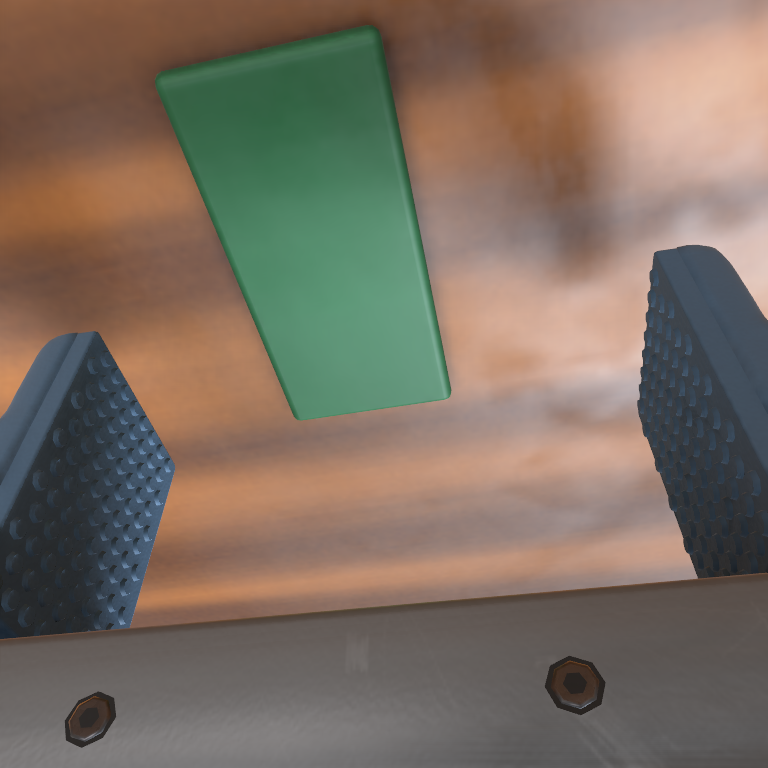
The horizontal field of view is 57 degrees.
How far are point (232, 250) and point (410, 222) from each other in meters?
0.035

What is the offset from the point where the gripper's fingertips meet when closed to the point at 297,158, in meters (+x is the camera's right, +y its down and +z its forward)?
(-0.015, -0.037, -0.009)

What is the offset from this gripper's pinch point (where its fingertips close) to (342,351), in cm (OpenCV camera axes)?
(-0.9, -0.5, 2.1)

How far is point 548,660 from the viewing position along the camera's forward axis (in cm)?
6.1

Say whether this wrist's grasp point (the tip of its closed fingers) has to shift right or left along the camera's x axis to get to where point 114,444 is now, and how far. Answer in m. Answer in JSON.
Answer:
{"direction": "left", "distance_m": 0.047}

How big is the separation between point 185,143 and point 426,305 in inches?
2.15

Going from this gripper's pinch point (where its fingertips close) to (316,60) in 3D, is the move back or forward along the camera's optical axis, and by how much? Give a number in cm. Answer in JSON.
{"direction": "back", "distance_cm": 2.0}

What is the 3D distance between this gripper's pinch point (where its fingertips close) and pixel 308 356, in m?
0.028

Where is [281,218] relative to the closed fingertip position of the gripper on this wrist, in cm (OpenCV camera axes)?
(-1.9, -2.9, -0.1)

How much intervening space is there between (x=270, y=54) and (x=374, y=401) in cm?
7.7

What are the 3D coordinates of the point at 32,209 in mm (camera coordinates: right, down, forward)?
(-67, -33, 134)

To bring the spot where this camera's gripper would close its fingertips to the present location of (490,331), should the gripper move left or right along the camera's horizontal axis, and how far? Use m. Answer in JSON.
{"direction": "right", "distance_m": 0.024}

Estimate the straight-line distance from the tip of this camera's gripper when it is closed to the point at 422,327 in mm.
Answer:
21

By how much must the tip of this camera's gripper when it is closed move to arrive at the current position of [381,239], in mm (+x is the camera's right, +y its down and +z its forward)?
(0, -25, 2)

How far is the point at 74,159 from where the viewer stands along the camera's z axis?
0.418 feet

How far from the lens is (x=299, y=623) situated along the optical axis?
67 millimetres

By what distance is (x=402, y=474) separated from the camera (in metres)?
0.186

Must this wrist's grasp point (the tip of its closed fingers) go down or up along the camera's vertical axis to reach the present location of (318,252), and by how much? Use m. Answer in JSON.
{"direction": "up", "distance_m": 0.023}

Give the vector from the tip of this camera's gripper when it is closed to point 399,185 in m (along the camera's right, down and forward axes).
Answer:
(0.003, -0.033, -0.005)

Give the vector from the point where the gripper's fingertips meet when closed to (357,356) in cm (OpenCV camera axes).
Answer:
(-0.5, -0.4, 2.2)
